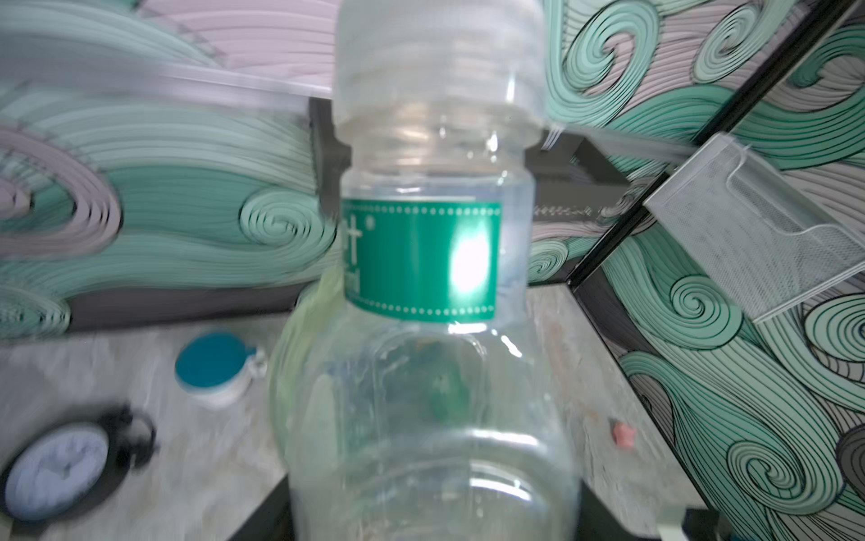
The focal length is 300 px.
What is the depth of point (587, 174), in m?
0.46
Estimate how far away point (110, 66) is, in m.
0.28
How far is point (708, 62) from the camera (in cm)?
47.3
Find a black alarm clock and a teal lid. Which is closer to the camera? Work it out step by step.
Black alarm clock: at (73, 465), depth ≈ 36.9 cm
Teal lid: at (211, 359), depth ≈ 42.9 cm
Compare the depths: 36.9 < 42.9
Closer: black alarm clock
